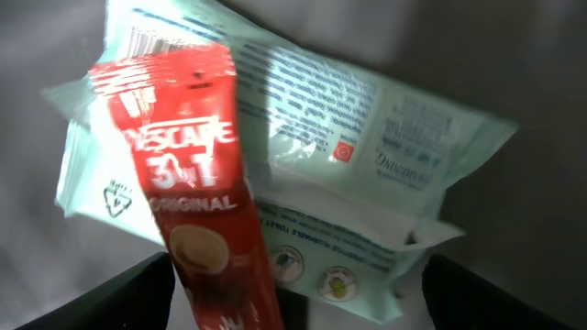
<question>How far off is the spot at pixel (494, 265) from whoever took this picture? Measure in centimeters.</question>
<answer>around 11.6 centimeters</answer>
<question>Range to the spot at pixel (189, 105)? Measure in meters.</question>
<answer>around 0.074 meters</answer>
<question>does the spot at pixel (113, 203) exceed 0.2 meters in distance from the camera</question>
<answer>no</answer>
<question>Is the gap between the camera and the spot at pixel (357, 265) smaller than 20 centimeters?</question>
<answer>yes</answer>
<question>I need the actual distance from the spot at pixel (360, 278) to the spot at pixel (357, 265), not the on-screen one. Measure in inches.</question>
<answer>around 0.2 inches</answer>
